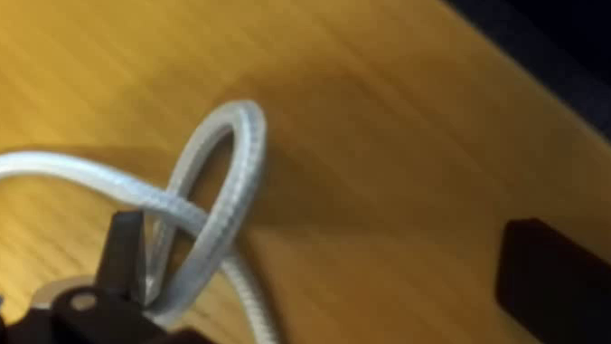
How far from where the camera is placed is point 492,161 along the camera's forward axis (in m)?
0.163

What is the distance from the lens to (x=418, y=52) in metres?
0.159

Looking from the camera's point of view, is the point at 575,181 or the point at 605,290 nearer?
the point at 605,290

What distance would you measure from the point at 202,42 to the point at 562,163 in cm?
8.9

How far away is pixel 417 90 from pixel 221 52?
0.154 feet

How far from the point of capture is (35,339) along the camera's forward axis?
0.108 m

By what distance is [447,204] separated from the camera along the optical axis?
0.543ft

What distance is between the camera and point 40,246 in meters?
0.170

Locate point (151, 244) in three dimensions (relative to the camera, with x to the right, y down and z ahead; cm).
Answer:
(-4.0, 1.9, 16.8)

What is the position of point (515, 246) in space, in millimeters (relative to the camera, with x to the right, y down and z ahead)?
(47, 17, 160)

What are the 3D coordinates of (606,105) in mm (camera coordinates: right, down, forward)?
(371, -84, 894)

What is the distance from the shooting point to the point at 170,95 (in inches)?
6.37

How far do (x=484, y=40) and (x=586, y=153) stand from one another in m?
0.035

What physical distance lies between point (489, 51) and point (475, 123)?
0.66 inches

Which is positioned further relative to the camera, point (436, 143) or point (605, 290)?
point (436, 143)

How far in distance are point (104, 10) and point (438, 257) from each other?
102 mm

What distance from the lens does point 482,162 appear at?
6.43 inches

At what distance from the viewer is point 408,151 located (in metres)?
0.163

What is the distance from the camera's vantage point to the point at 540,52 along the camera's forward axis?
88.3 cm

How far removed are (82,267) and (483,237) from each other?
4.01 inches
